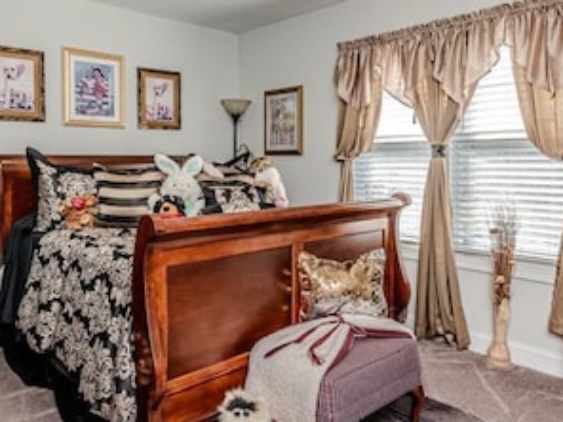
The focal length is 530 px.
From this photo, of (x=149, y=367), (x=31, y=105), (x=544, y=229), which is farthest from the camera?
(x=31, y=105)

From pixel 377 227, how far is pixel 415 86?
1.19m

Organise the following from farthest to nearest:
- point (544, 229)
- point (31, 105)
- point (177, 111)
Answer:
point (177, 111)
point (31, 105)
point (544, 229)

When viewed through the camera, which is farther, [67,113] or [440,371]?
[67,113]

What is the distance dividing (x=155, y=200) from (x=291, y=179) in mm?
1781

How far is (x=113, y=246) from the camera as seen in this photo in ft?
8.50

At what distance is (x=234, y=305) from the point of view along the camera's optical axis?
7.54 feet

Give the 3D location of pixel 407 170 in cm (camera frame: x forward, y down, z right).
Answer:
(389, -31, 93)

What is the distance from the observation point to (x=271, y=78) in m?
4.79

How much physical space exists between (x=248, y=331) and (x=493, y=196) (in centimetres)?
195

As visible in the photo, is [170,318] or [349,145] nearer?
[170,318]

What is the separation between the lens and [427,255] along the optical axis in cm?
364

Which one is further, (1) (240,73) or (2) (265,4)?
(1) (240,73)

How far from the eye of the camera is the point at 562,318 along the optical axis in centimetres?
306

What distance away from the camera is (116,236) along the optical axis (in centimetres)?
295

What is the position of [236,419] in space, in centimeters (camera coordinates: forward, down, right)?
(202, 77, -17)

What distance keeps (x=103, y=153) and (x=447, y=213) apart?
2.73m

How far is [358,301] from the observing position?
2.55 meters

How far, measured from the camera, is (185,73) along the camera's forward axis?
15.7 ft

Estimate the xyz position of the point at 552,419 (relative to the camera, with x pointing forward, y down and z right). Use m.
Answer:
(2.66, 1.00, 1.32)

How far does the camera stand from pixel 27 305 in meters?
3.00

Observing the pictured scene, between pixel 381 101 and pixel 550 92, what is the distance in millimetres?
1210

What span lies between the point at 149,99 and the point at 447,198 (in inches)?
103
